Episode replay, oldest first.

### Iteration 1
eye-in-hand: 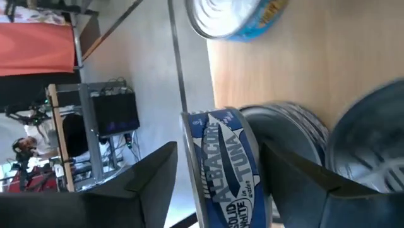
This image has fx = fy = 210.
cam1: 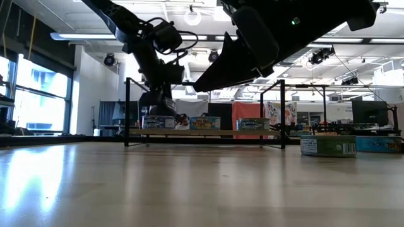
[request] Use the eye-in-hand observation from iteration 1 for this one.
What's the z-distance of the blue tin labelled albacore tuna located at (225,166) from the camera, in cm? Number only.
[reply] 9

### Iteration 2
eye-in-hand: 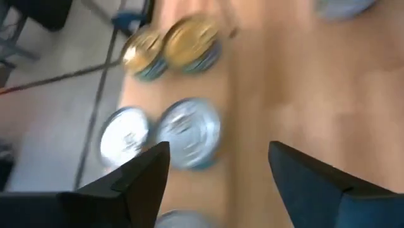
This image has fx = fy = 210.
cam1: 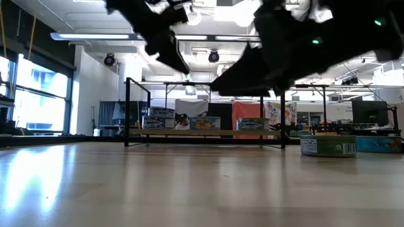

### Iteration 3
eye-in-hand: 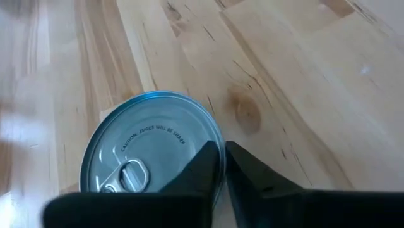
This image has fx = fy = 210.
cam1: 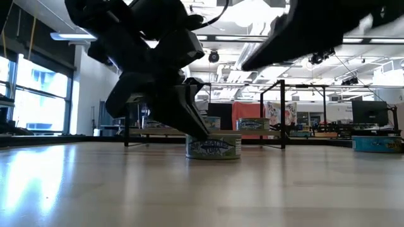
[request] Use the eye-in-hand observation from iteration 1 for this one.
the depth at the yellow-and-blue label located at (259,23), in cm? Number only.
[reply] 15
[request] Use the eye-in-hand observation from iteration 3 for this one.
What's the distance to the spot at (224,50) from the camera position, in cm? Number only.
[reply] 17
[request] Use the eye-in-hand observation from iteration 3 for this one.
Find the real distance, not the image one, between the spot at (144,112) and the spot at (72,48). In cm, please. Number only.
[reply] 14
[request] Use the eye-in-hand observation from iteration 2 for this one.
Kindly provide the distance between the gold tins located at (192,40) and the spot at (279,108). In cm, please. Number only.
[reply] 15
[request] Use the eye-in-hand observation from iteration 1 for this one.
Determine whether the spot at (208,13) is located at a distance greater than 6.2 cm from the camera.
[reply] yep
